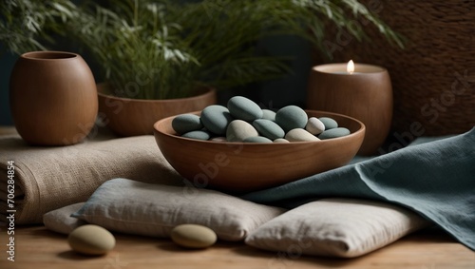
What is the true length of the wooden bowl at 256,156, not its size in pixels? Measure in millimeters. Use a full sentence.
Based on the photo, the length of the wooden bowl at 256,156 is estimated at 226 millimeters.

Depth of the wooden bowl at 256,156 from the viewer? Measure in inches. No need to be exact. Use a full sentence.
The z-distance from the camera to the wooden bowl at 256,156 is 52 inches.

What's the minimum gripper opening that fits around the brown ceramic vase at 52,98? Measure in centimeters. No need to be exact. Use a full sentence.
To grasp the brown ceramic vase at 52,98, the gripper must open about 11 centimeters.

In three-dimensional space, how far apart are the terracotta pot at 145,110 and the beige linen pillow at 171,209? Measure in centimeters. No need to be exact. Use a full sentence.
From the terracotta pot at 145,110 to the beige linen pillow at 171,209 it is 30 centimeters.

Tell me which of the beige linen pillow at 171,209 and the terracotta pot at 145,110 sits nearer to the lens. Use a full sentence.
Between the beige linen pillow at 171,209 and the terracotta pot at 145,110, the one closer to the camera is the beige linen pillow.

